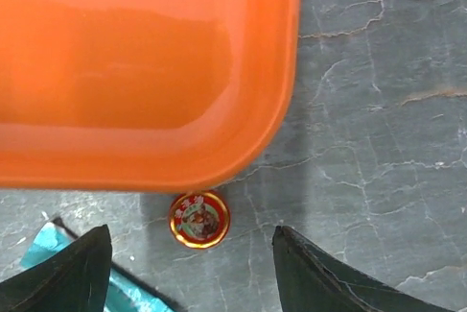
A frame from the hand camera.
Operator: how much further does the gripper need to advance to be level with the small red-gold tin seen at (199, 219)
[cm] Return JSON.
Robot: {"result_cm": 1.7}
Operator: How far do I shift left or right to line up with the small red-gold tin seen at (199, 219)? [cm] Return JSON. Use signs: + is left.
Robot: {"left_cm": -0.3}
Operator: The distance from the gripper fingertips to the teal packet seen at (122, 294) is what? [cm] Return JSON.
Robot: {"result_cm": 5.3}
